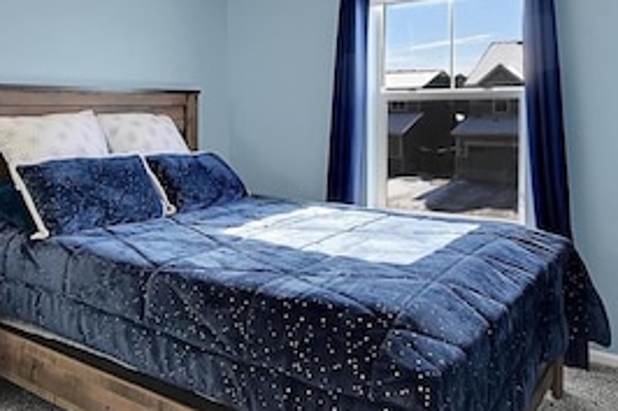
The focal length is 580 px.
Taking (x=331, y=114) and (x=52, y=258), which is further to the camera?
(x=331, y=114)

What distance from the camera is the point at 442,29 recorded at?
3.67 metres

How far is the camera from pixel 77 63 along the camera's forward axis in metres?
3.22

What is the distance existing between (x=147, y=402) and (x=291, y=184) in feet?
7.59

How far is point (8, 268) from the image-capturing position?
246 centimetres

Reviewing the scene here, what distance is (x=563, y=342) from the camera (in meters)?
2.62

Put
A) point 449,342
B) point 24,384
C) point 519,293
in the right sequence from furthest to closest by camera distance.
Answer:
point 24,384
point 519,293
point 449,342

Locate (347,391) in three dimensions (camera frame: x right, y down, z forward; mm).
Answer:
(86, 474, 1646)

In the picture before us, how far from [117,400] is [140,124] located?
1682 mm

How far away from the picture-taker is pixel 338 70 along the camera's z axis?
3.71 m

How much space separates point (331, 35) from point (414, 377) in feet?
9.23

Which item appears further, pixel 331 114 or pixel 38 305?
pixel 331 114

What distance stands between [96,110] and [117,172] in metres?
0.75

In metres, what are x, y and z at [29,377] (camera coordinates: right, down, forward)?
(-1.19, 0.71, 2.46)

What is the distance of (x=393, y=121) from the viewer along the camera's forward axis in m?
3.96

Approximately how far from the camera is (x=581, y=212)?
10.7ft

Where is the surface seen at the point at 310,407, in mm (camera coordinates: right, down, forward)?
(-12, 540, 1713)

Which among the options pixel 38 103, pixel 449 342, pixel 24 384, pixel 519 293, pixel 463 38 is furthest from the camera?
pixel 463 38

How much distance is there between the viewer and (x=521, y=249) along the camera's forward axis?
2.43 metres

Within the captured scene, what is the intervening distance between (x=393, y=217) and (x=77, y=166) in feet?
5.17

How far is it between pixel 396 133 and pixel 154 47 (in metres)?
1.73

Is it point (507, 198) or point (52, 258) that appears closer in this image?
point (52, 258)

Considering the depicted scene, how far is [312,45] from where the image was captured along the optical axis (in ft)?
12.9
